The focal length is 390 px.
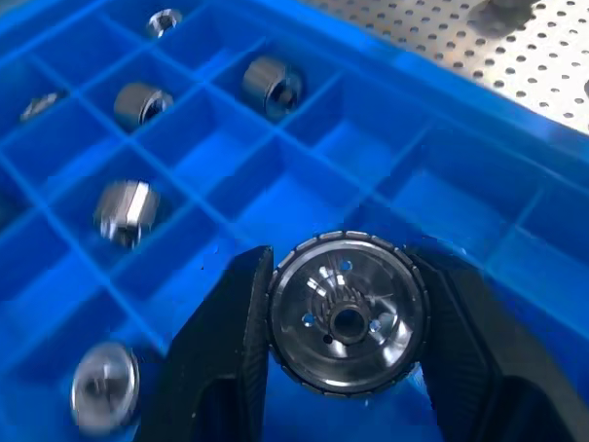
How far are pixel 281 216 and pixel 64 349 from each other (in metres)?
0.116

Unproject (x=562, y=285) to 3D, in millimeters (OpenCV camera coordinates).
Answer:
(116, 28, 162)

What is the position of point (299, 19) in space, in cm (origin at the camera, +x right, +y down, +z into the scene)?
(0.3, -10.4, 19.7)

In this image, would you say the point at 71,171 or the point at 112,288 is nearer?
the point at 112,288

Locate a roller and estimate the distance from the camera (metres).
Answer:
(344, 316), 0.086 metres

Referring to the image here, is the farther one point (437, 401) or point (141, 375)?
point (141, 375)

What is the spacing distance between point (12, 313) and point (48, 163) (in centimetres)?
8.7

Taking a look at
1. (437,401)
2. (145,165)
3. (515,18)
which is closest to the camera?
(437,401)

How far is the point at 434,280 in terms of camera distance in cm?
8.4

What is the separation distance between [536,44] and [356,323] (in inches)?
11.65

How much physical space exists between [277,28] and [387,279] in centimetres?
17.3

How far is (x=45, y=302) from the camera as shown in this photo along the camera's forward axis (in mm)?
190

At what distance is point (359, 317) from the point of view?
85mm

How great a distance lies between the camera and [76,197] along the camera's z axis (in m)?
0.192

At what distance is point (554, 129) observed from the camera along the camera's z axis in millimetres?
145

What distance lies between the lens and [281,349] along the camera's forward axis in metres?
0.091

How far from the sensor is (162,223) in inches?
7.73

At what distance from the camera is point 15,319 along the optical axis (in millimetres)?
185
